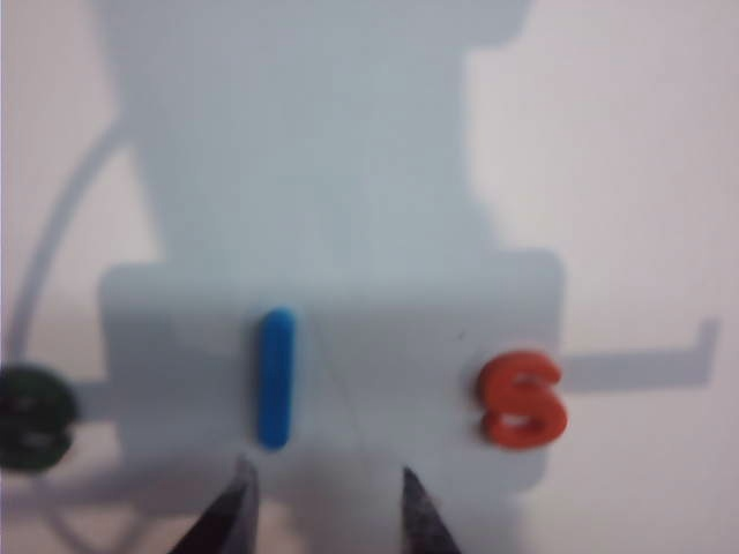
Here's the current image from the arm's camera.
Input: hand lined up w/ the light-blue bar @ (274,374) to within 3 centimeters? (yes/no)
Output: yes
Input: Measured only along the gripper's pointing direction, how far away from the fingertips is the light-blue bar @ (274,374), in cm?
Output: 2.7 centimeters
